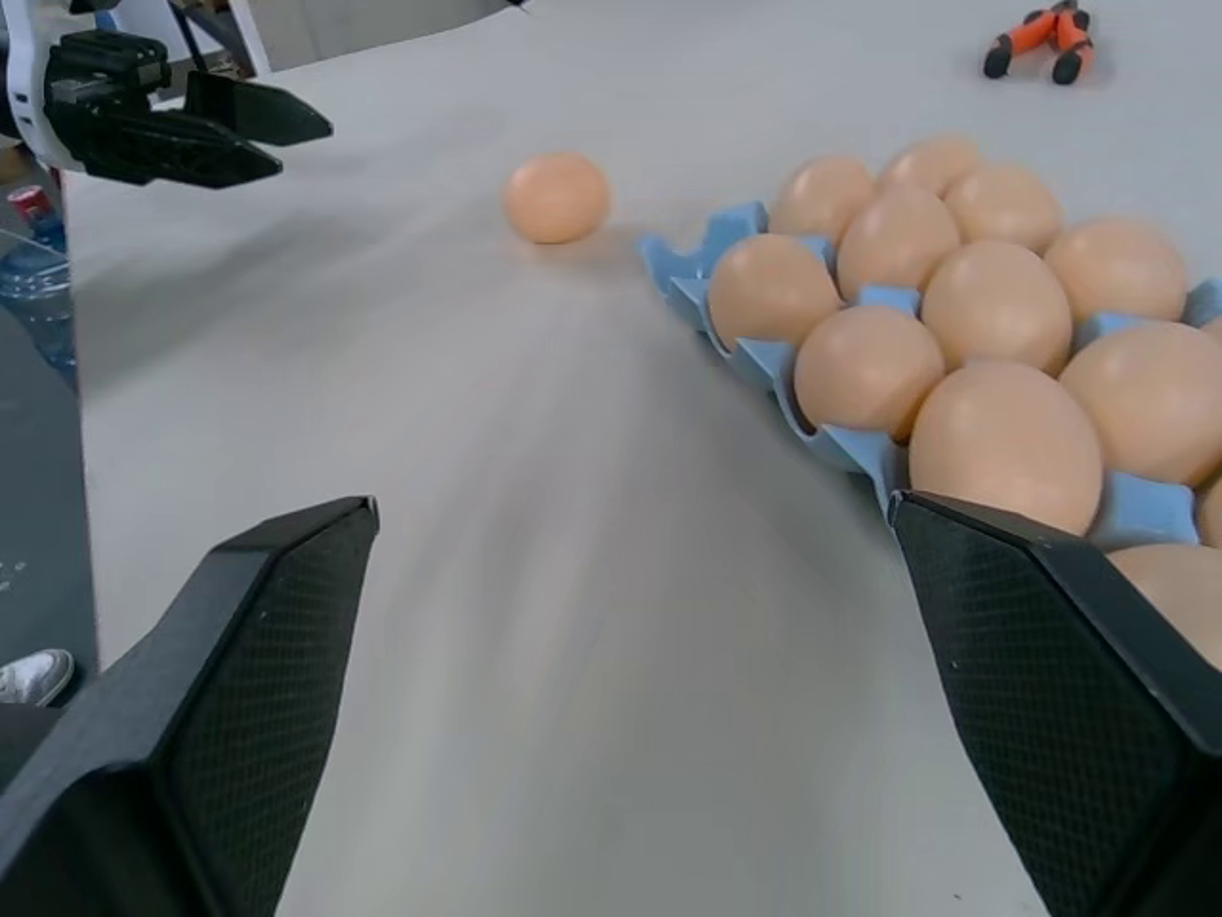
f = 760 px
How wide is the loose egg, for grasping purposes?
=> 48 mm wide.
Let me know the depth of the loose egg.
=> Depth: 335 mm.
